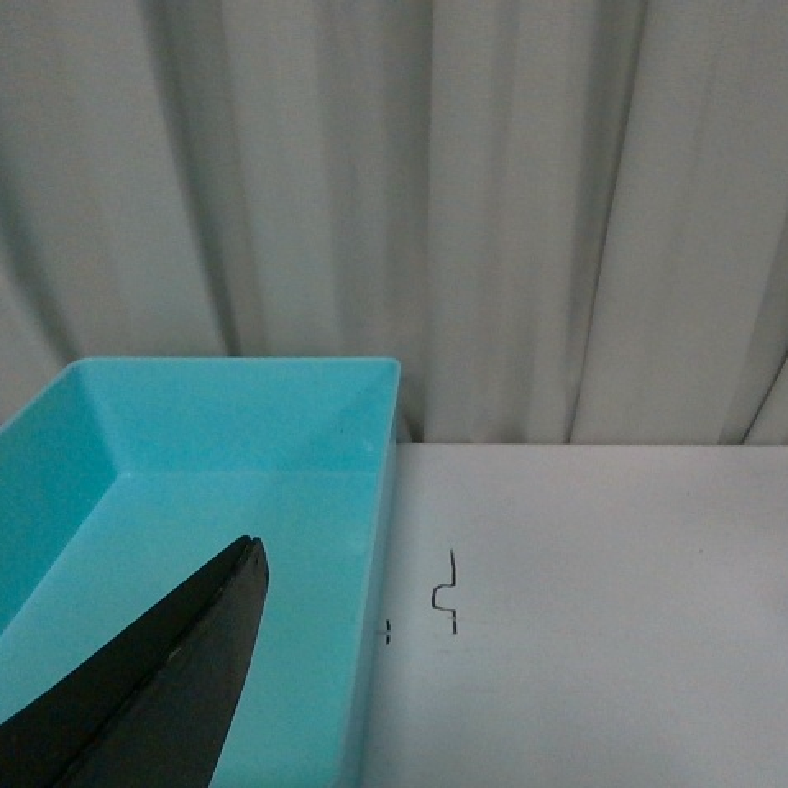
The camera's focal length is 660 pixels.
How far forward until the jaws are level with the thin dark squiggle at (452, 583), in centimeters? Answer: 23.5cm
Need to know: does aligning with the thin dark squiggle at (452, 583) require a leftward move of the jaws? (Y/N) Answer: Y
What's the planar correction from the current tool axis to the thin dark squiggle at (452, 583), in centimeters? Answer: 1.4cm left and 24.7cm down
